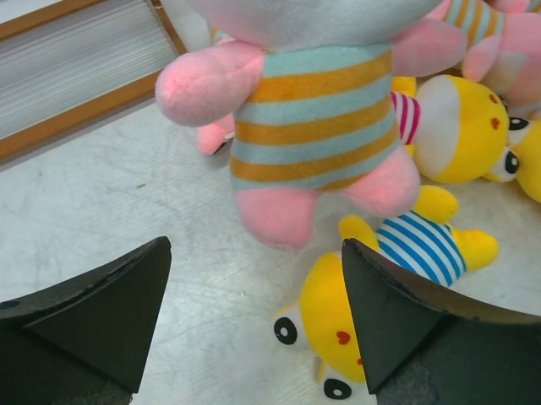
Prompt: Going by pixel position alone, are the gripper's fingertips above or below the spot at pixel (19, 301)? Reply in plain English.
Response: The gripper's fingertips appear above the spot at pixel (19, 301) in the image.

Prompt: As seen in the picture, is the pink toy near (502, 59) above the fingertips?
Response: Yes.

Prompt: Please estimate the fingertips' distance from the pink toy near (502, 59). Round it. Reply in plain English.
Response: Distance is 14 in.

